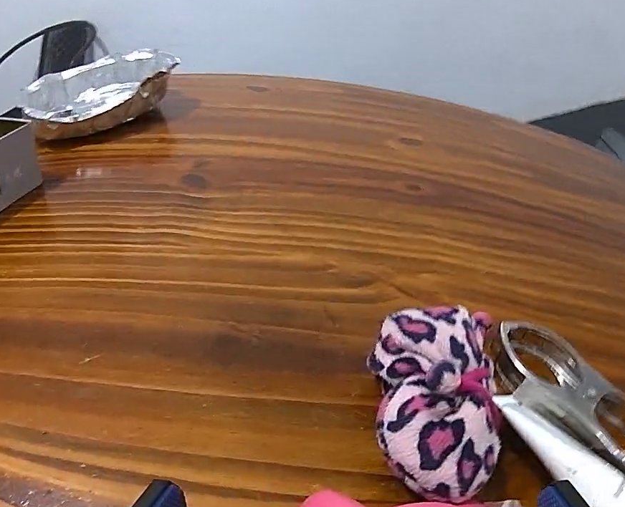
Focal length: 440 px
the spot at x=98, y=238 z-depth (m)	0.269
range offset the spot at x=43, y=204 behind the spot at x=108, y=418 (m)	0.140
the spot at x=190, y=48 distance to camera (m)	1.680
the spot at x=102, y=67 depth value (m)	0.508
the spot at x=144, y=239 depth value (m)	0.270
the spot at x=418, y=460 depth (m)	0.130
the spot at x=102, y=67–the spot at x=43, y=204 distance (m)	0.301
